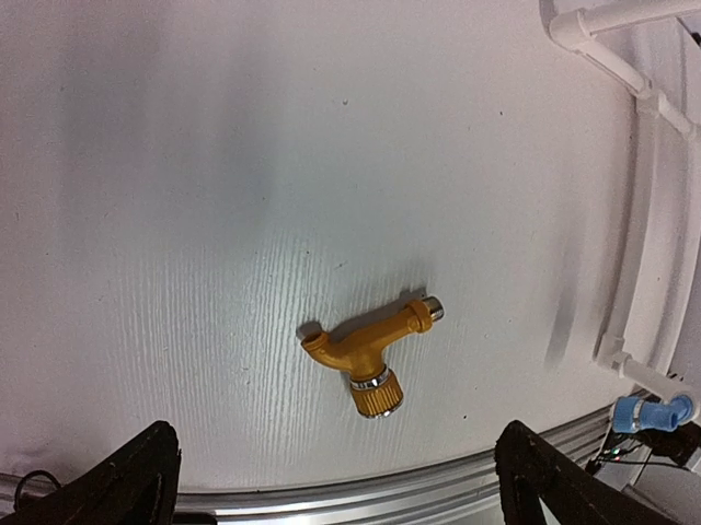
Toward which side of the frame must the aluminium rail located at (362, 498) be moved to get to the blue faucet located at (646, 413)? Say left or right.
right

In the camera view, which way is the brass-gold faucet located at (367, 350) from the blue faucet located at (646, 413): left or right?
left

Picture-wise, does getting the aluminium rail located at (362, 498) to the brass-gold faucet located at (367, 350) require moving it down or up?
up

